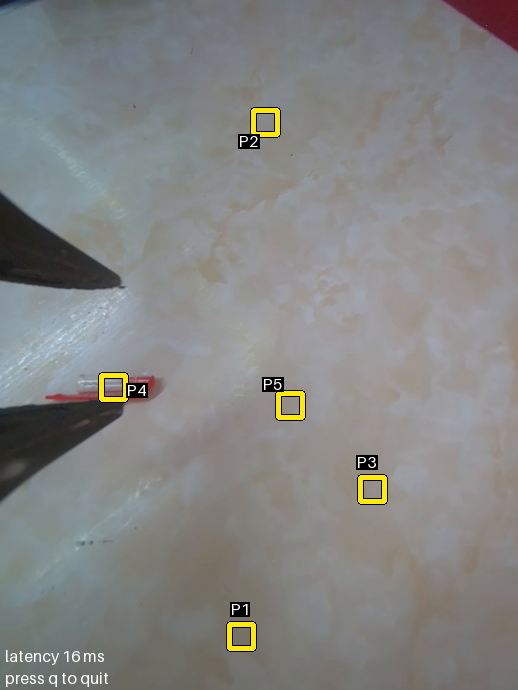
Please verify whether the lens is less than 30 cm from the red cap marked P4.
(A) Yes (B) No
A
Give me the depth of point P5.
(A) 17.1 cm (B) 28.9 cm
A
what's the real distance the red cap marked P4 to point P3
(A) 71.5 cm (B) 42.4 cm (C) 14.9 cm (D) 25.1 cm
C
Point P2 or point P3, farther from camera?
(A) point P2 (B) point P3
A
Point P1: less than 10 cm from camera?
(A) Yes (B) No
B
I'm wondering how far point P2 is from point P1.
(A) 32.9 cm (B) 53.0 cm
A
